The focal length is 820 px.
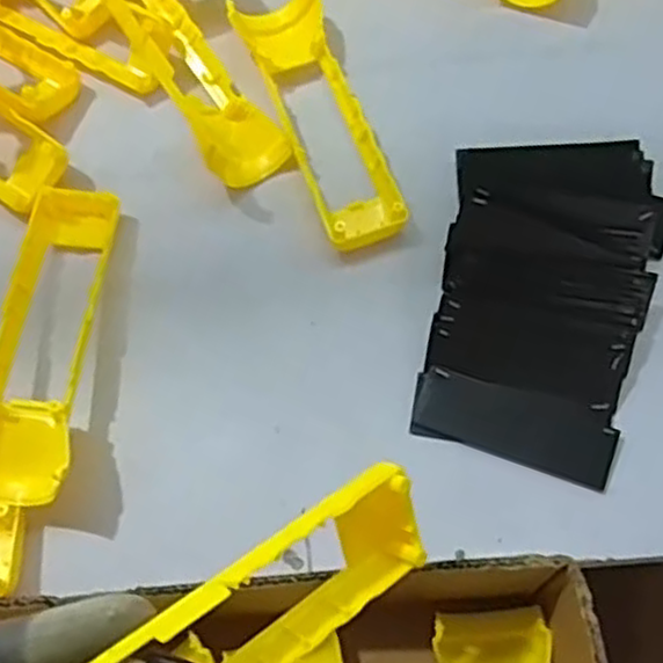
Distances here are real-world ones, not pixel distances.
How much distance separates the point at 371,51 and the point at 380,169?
89mm

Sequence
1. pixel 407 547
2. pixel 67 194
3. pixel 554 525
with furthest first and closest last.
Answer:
pixel 67 194
pixel 554 525
pixel 407 547

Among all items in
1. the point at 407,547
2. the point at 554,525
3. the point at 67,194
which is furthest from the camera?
the point at 67,194

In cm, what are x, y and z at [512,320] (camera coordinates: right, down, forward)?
(8.7, -0.5, 39.4)

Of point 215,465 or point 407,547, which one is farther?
point 215,465

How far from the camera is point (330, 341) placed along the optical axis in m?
0.407

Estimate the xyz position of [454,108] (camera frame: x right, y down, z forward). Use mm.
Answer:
(69, -125, 465)

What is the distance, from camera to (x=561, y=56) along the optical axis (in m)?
0.478

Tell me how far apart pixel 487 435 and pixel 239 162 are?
0.195 m

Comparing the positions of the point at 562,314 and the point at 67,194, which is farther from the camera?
the point at 67,194

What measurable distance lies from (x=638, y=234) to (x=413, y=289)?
0.369 feet

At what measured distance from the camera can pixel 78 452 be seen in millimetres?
387

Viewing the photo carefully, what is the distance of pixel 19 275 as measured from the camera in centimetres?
40.4

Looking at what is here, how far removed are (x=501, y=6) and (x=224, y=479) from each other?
322mm

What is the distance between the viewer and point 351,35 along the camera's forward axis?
484mm

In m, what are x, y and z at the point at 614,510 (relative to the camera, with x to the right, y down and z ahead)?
(0.129, 0.082, 0.371)

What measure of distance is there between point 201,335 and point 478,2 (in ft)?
0.870

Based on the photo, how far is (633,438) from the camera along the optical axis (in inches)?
15.22

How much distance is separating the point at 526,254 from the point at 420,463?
0.115 meters

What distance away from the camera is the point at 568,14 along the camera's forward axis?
1.602 feet

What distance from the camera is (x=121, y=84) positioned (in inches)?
18.52

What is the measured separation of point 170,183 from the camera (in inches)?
17.62

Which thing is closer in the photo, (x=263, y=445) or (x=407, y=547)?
(x=407, y=547)
